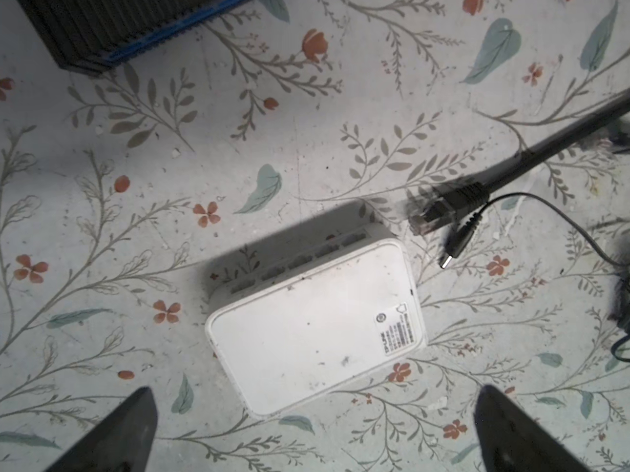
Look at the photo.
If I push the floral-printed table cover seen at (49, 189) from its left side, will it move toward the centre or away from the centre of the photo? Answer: toward the centre
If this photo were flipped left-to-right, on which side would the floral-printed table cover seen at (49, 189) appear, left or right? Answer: right
